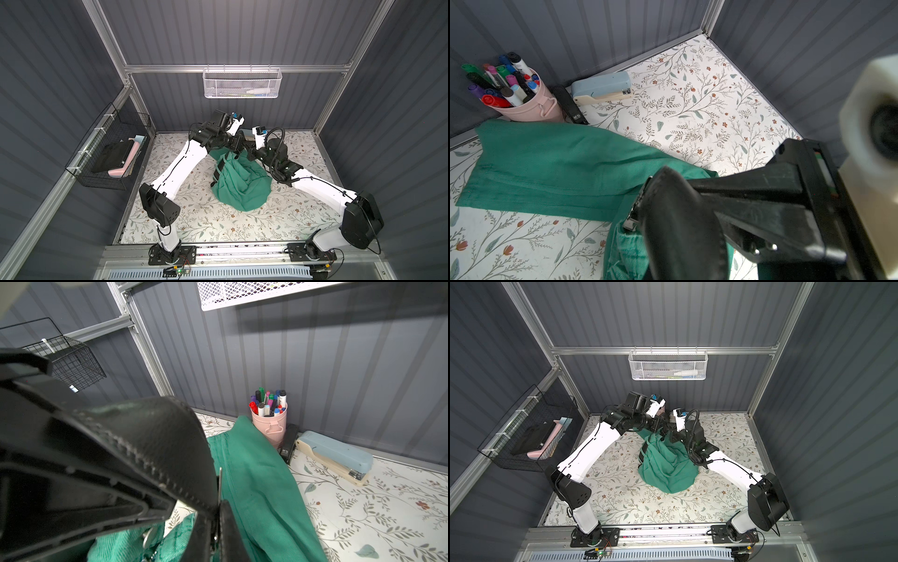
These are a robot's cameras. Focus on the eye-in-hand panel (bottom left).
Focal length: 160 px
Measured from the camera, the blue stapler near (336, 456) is 34.5 cm away.
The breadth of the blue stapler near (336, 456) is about 6.6 cm.
